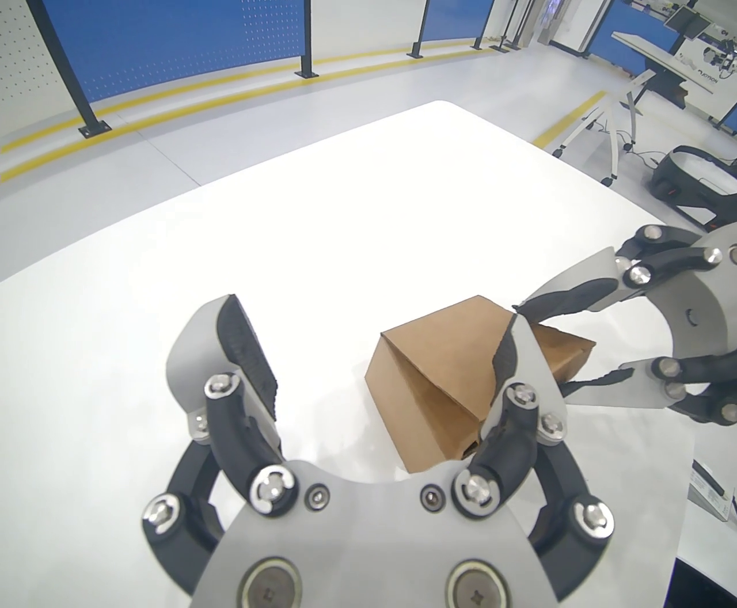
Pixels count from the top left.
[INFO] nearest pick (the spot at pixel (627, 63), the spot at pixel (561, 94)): The spot at pixel (561, 94)
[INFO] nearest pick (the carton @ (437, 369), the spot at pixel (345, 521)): The spot at pixel (345, 521)
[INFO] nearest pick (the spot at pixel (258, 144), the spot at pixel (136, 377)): The spot at pixel (136, 377)
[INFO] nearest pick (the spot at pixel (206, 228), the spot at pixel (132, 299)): The spot at pixel (132, 299)
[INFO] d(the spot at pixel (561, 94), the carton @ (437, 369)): 398.1cm
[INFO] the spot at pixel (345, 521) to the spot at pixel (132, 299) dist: 28.2cm
